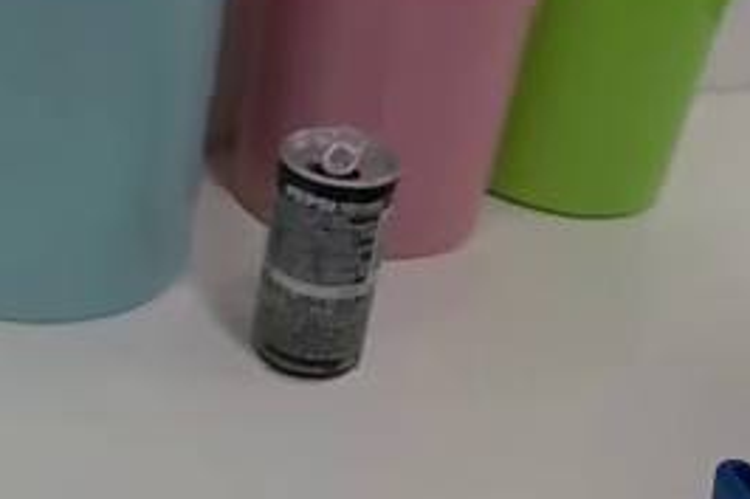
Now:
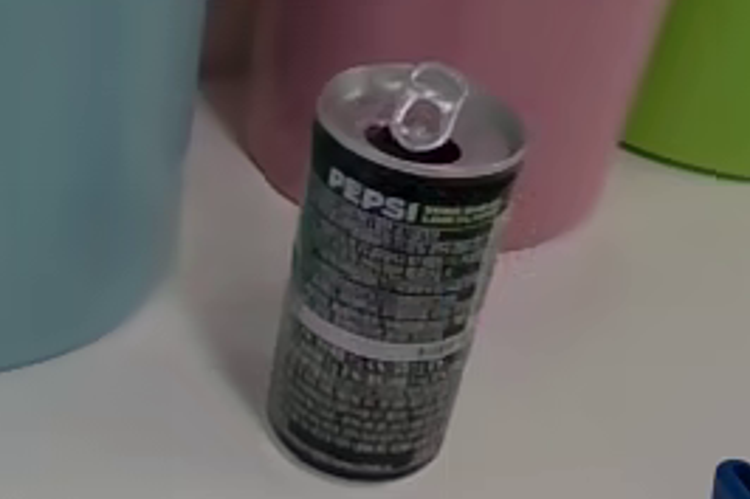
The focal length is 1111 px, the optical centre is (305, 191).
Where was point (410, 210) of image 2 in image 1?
[331, 205]
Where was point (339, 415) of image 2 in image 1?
[295, 335]
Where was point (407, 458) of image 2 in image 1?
[337, 363]
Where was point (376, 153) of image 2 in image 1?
[313, 175]
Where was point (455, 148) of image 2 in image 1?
[358, 172]
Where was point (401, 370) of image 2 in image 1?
[330, 304]
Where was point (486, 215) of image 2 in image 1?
[375, 209]
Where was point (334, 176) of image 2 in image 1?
[289, 189]
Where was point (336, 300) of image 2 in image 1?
[292, 262]
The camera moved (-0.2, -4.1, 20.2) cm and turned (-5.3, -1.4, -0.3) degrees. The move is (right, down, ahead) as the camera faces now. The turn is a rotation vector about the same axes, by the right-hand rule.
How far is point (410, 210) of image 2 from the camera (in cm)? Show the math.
Same point in image 1: (331, 205)
Lens distortion: small
With the camera's turn undone = (331, 205) rotated by (5.3, 1.4, 0.3) degrees = (359, 102)
Disparity in y = 102 - 210 = -108 px
Pixels from centre = 102 - 191 = -89 px
Depth = (focal length × move down - pixels from centre × move ahead) / disparity = (1111 × (-4.1) - (-89) × 20.2) / (-108) = (-4555.1 - (-1797.8)) / (-108) = -2757.3 / (-108) = 25.5 cm
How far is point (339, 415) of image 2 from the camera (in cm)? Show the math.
Same point in image 1: (295, 335)
Lens distortion: small
With the camera's turn undone = (295, 335) rotated by (5.3, 1.4, 0.3) degrees = (322, 231)
Disparity in y = 231 - 415 = -184 px
Pixels from centre = 231 - 191 = 40 px
Depth = (focal length × move down - pixels from centre × move ahead) / disparity = (1111 × (-4.1) - 40 × 20.2) / (-184) = (-4555.1 - 808) / (-184) = -5363.1 / (-184) = 29.1 cm
